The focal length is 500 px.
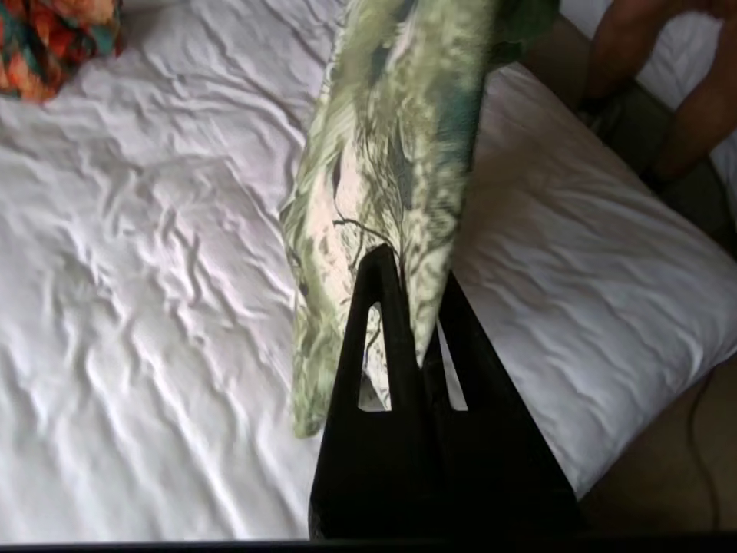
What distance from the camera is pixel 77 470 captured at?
0.536 m

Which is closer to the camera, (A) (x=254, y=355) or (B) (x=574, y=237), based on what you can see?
(A) (x=254, y=355)

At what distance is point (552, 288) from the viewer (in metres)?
0.711

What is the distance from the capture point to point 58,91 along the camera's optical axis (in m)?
0.786

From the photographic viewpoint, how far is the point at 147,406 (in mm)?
579

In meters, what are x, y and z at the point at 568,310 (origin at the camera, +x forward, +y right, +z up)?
(0.697, 0.279, -0.048)

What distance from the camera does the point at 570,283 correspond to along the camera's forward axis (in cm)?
71.6

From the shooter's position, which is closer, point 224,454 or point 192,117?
point 224,454

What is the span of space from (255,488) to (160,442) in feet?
0.403

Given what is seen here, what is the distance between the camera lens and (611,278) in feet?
2.388

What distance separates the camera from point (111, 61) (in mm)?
830

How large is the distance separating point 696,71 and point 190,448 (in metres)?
1.361

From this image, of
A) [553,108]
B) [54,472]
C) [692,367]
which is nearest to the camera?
[54,472]

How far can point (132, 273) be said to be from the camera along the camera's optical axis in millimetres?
659

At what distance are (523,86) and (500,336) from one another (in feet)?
1.601

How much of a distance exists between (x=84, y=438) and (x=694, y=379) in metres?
0.826

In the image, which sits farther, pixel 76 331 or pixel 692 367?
pixel 692 367

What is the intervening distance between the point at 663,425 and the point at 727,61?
0.865 m

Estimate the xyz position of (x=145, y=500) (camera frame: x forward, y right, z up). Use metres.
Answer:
(0.529, -0.245, -0.246)

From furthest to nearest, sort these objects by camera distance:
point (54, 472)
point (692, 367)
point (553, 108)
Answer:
point (553, 108) → point (692, 367) → point (54, 472)

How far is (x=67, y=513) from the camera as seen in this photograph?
513mm

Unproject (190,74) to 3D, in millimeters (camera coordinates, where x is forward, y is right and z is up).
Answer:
(838, -304, 345)

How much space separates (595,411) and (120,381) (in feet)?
1.964
